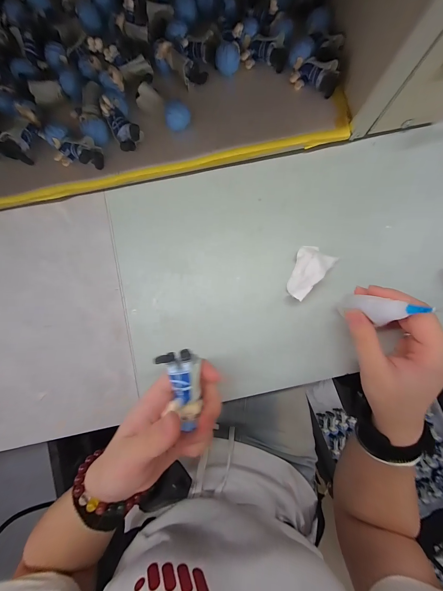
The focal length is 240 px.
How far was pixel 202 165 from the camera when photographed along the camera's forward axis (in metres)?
0.27

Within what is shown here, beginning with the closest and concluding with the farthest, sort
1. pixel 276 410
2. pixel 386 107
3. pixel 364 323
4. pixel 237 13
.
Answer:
pixel 364 323 < pixel 386 107 < pixel 237 13 < pixel 276 410

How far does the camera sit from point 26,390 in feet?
0.83

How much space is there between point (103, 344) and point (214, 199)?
205mm

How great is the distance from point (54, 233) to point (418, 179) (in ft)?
1.36

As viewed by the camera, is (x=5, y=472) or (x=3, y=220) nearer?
(x=3, y=220)

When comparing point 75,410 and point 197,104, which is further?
point 197,104

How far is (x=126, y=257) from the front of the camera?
0.876 ft

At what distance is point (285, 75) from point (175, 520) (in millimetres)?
524

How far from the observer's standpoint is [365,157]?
0.27m

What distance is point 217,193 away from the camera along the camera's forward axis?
0.28 metres

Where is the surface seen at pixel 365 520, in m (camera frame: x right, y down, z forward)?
(0.166, 0.259, 0.272)

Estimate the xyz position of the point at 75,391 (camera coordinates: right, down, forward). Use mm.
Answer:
(-153, 101, 248)

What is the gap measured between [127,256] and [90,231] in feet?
0.18

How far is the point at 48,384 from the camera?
252mm

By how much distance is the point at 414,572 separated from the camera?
235 mm

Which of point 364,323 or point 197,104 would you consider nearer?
point 364,323

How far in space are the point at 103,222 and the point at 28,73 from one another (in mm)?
178

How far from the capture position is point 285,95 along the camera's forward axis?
0.27 metres

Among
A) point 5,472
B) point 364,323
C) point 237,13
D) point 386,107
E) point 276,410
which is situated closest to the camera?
point 364,323

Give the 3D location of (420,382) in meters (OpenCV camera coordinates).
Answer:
(0.161, 0.071, 0.192)

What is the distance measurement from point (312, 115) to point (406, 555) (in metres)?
0.49

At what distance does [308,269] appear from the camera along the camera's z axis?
245mm
